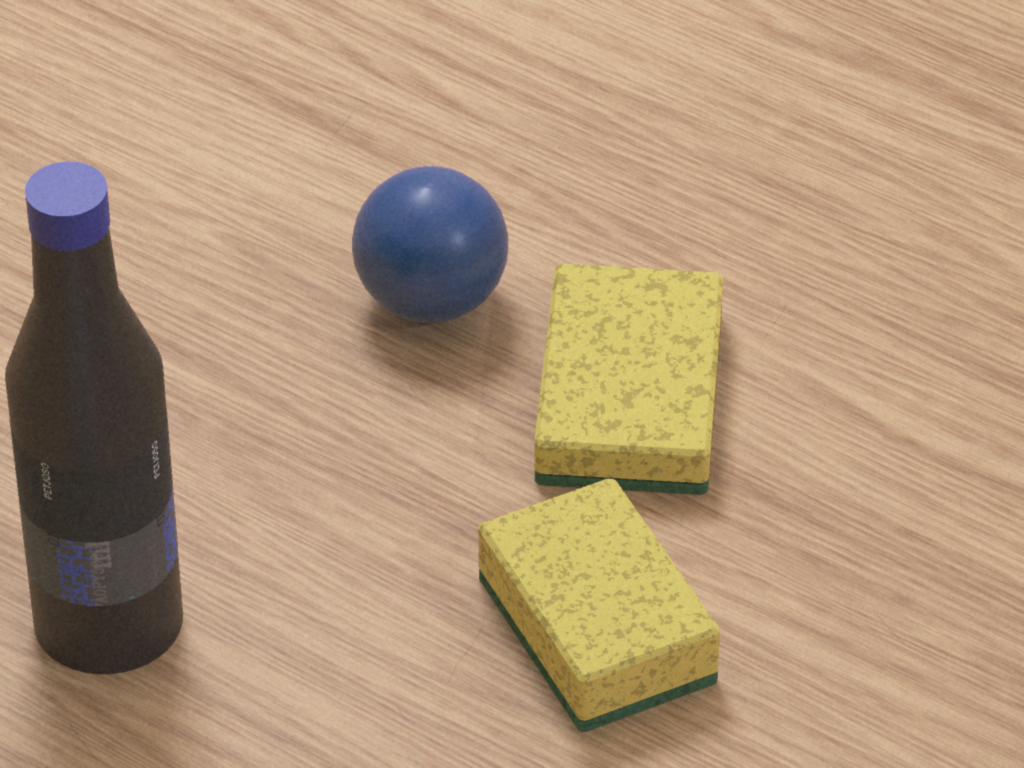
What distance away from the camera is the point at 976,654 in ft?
5.794

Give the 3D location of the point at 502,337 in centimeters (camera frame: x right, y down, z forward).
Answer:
(-0.4, -2.0, 189.7)

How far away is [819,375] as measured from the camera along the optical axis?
6.168ft

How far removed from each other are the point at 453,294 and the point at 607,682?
0.220 meters

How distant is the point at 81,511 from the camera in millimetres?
1695

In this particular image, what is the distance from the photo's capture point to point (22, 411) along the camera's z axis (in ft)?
5.482

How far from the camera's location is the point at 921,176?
1970 millimetres

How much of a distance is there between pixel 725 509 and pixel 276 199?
270mm

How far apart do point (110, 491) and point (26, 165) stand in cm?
32.6

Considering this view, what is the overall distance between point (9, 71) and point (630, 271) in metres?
0.324

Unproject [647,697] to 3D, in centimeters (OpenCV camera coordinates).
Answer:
(5.3, 12.3, 173.9)

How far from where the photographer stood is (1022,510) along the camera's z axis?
182.3 cm

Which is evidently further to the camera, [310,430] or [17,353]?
[310,430]

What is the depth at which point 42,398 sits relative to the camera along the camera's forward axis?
5.453 ft

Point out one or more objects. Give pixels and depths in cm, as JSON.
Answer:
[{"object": "ball", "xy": [430, 244], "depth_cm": 185.7}, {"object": "bottle", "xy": [91, 442], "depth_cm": 166.9}]

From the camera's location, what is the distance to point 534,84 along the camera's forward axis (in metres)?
2.016
